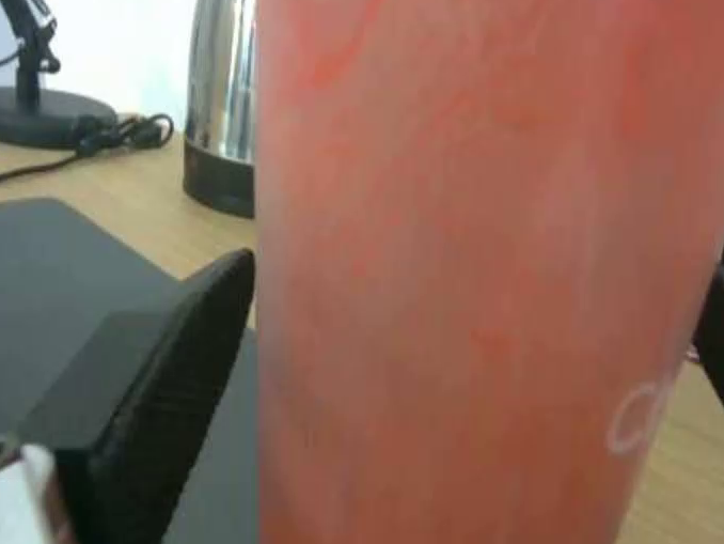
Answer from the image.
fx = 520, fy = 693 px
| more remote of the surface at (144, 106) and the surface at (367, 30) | the surface at (144, 106) |
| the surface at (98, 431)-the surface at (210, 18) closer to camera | the surface at (98, 431) |
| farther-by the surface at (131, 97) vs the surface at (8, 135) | 30.3 centimetres |
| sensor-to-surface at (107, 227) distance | 46.7 centimetres |
